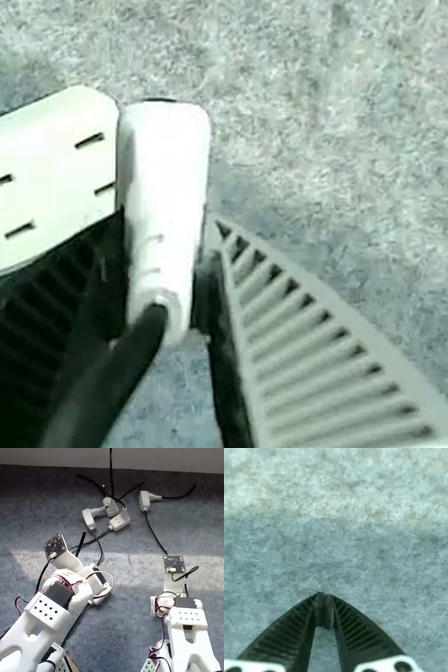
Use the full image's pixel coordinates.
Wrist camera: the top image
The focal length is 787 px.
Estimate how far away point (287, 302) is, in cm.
10.5
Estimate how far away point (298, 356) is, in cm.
9.5
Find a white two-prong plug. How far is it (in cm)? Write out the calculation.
Pixel: (163, 184)
Edges: (125, 220), (204, 226)
Size in the image = √((204 - 125)² + (226 - 220)²) = 79 px
Real size ≈ 1.2 cm
Distance from the camera = focal length × real size / size in the image = 787 × 1.2 / 79 = 12.0 cm
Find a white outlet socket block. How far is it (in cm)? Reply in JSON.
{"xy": [15, 184], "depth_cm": 17.3}
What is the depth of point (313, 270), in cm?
23.7
